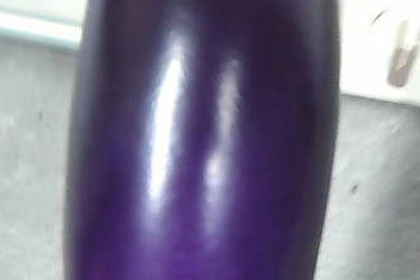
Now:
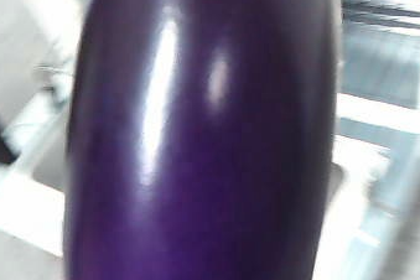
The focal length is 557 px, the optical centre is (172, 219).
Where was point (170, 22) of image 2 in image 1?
moved
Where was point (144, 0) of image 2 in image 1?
moved
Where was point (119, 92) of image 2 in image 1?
moved
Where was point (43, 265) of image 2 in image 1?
out of view
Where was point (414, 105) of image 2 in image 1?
hidden
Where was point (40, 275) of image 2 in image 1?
out of view
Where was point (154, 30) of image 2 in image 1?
moved
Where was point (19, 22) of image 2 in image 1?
out of view
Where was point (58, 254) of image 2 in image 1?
out of view
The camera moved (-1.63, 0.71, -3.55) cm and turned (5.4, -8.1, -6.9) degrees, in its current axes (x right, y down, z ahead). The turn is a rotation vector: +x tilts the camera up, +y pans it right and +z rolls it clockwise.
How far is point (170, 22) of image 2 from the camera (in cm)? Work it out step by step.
Same point in image 1: it moved, so can't triangulate
Depth by eye: about 6.7 cm
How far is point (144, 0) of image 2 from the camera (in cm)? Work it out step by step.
Same point in image 1: it moved, so can't triangulate
Depth by eye: about 6.8 cm
